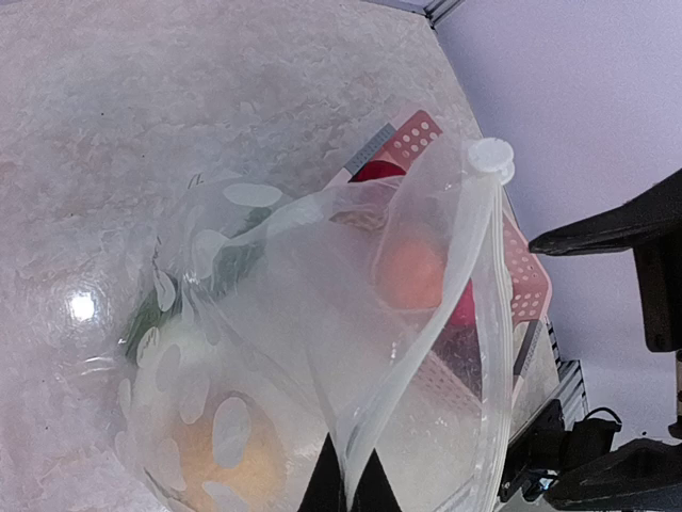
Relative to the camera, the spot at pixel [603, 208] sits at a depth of 0.51 m.
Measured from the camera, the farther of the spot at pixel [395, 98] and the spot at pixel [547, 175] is the spot at pixel [547, 175].
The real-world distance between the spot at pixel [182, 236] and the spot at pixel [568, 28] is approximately 0.63 m.
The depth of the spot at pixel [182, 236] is 0.30 m.
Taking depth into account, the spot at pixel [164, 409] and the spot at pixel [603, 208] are 0.65 m apart.
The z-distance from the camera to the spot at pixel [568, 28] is 0.46 m.
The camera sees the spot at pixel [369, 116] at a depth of 0.45 m.
